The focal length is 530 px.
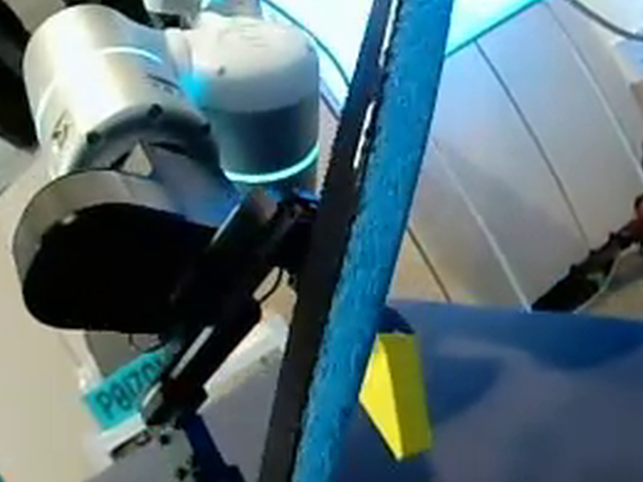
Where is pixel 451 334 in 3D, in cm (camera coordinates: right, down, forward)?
(14.4, 10.0, 55.6)

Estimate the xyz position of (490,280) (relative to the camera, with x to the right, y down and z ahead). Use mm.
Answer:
(743, 157, 2204)

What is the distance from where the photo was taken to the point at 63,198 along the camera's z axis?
0.582 feet

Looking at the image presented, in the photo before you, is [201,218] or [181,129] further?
[181,129]

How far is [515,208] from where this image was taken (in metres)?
2.31

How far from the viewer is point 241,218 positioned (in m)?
0.20

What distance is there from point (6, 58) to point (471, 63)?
5412mm

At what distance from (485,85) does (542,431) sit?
2242 mm

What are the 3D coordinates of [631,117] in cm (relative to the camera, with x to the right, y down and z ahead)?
(164.4, -69.1, 236.5)

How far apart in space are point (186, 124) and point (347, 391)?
230mm

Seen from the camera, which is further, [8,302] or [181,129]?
[8,302]

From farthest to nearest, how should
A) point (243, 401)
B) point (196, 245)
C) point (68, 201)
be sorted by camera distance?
point (243, 401)
point (196, 245)
point (68, 201)

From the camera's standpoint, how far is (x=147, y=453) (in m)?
0.81

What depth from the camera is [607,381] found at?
0.30m

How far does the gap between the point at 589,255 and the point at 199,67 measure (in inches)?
96.65

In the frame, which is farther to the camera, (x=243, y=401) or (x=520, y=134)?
(x=520, y=134)

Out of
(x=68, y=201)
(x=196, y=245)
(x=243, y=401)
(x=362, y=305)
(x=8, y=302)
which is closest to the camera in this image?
(x=362, y=305)

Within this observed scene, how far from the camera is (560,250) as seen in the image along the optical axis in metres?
2.34

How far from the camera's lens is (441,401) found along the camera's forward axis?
42.2 cm

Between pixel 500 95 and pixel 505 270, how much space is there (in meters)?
0.84

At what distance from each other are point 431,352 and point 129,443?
1.41 m

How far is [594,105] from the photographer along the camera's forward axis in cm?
232.9

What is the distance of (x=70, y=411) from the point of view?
2178mm
